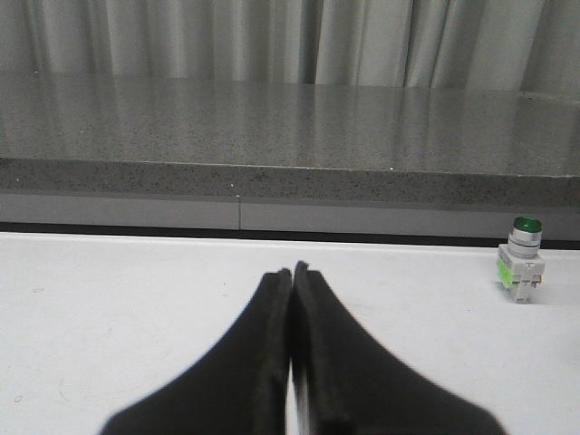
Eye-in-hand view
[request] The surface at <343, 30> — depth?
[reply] roughly 41.2 inches
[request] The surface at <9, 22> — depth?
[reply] roughly 41.2 inches
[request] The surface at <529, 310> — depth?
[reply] roughly 17.0 inches
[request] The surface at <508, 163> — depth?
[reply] roughly 21.3 inches
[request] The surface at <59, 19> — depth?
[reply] roughly 40.8 inches
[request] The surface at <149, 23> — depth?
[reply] roughly 41.8 inches
